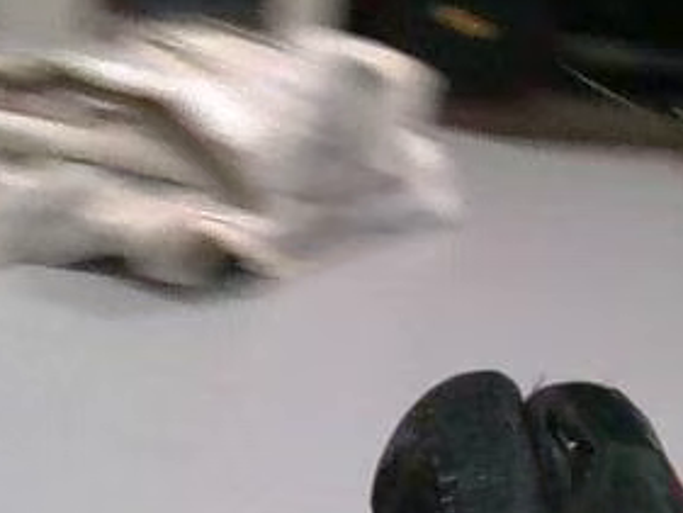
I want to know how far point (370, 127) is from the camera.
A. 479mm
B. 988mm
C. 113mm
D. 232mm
A. 479mm
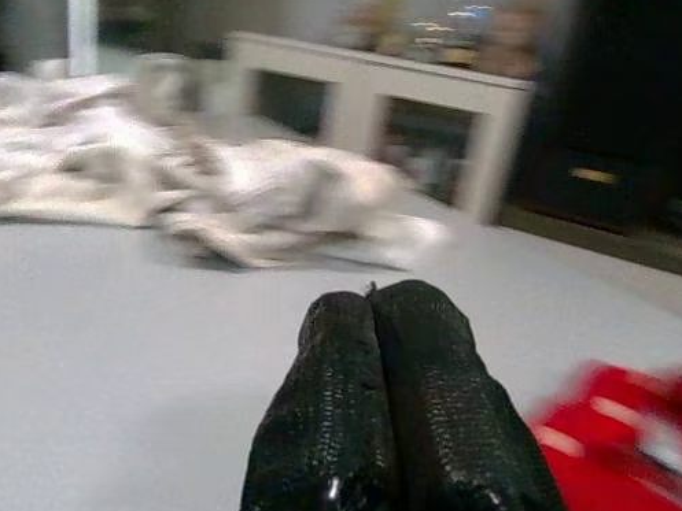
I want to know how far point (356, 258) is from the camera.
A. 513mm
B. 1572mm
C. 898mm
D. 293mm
A. 513mm
